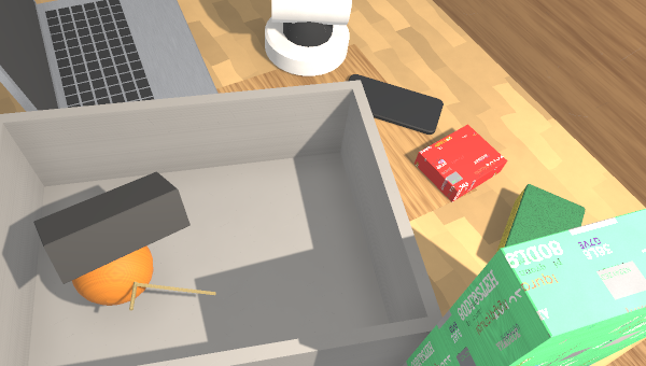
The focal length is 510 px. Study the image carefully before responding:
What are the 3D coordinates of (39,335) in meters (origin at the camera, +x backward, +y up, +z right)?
(-0.511, -0.158, -0.295)

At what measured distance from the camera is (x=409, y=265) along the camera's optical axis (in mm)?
471

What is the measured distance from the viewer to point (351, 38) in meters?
0.825

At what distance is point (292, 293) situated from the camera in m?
0.564

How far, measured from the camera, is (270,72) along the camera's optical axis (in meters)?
0.764

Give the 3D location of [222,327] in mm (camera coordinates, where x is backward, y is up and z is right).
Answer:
(-534, -155, -108)

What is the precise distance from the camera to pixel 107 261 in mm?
448

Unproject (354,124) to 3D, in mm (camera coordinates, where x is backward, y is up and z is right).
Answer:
(-599, 68, 36)

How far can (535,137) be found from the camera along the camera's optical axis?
0.737m

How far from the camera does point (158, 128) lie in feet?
1.884

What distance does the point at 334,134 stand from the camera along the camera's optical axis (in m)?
0.650

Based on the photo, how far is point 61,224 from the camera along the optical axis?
0.442 metres
